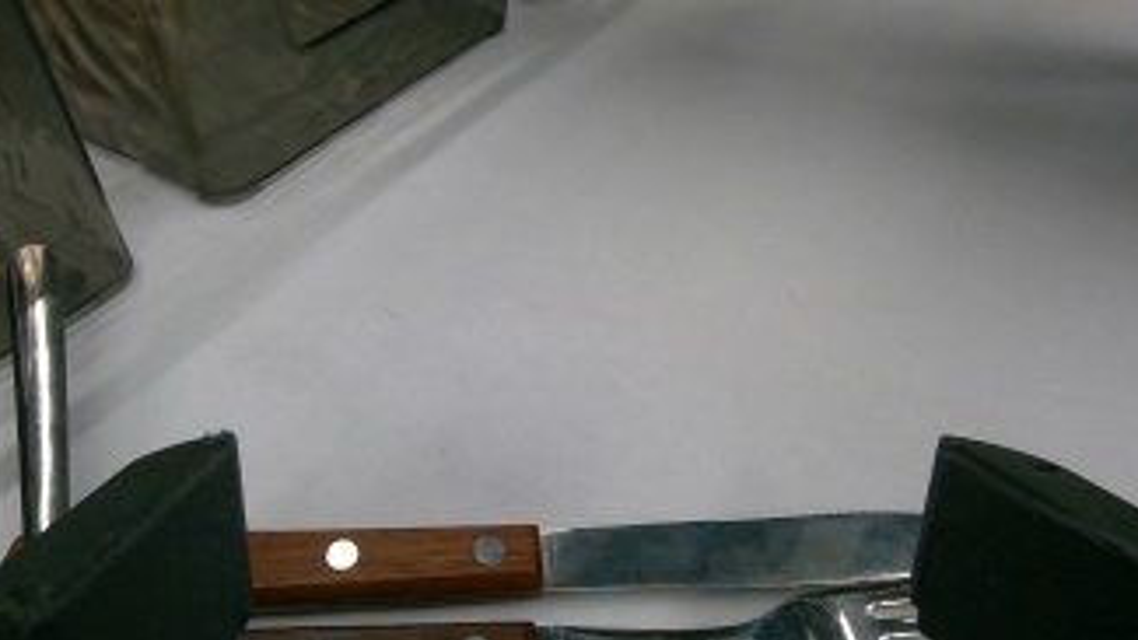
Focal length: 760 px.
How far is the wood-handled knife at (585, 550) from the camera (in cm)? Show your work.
Physical span ≈ 1.3 cm
Opposite edges: (584, 528), (587, 591)
Apparent span = √((587 − 584)² + (591 − 528)²) = 63 px
Distance = focal length × physical span / apparent span = 760 × 1.3 / 63 = 15.7 cm
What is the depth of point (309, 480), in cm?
16.2
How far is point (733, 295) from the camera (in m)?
0.205
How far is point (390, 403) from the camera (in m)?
0.176
